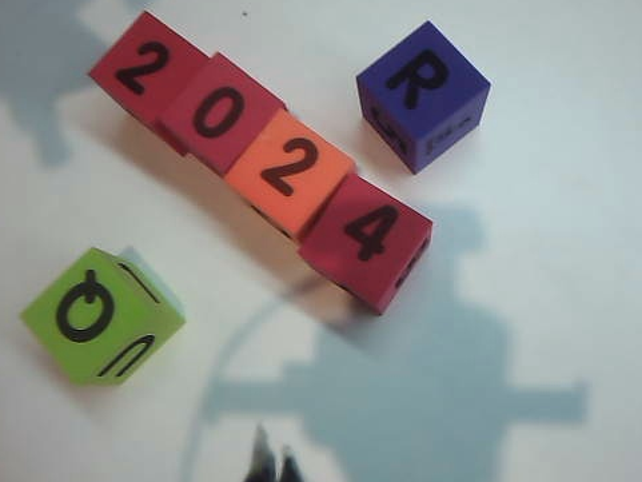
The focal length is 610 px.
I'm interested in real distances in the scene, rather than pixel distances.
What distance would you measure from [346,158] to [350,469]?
16.7 centimetres

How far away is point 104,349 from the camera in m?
0.31

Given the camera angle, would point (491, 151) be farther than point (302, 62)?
No

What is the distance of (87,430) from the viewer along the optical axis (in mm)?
353

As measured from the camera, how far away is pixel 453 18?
1.240ft

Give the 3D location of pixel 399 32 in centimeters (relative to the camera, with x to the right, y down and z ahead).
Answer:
(5.0, -13.1, 38.1)

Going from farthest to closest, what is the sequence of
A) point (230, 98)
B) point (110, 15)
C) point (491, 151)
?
point (110, 15)
point (491, 151)
point (230, 98)

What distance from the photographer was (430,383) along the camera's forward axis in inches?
13.15

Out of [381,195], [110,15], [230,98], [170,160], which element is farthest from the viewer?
[110,15]

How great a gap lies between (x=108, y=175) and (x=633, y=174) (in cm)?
31.4

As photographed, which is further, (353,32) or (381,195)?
(353,32)

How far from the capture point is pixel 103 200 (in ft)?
1.25

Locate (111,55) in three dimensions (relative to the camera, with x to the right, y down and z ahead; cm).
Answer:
(-11.8, -10.5, 34.5)

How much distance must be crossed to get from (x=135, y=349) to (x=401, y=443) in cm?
15.3

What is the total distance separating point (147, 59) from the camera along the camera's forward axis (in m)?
0.34

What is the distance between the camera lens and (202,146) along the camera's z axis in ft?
1.07

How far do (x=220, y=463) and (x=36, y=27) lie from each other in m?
0.31

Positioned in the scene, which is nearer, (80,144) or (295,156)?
(295,156)

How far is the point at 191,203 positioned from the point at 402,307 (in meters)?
0.14

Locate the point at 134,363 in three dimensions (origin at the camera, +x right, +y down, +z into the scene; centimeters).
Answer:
(-10.5, 6.9, 34.5)

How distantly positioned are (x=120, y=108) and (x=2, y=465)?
8.83 inches

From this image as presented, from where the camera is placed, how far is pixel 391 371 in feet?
1.11

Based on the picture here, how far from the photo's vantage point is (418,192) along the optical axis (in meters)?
0.36
